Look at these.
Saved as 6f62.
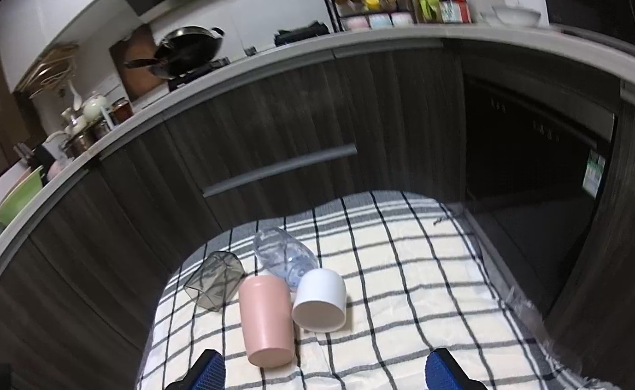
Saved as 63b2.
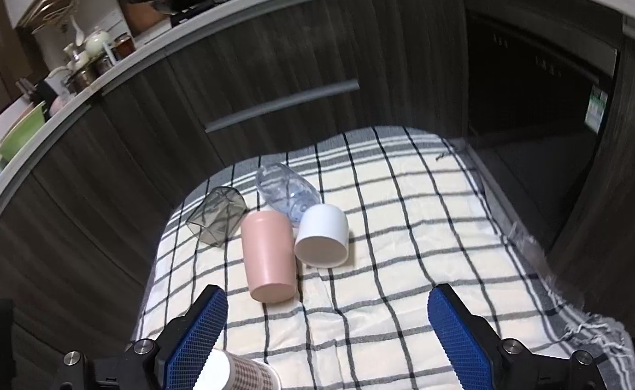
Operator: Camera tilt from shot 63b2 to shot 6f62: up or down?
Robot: up
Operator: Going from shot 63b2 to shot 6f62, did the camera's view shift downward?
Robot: no
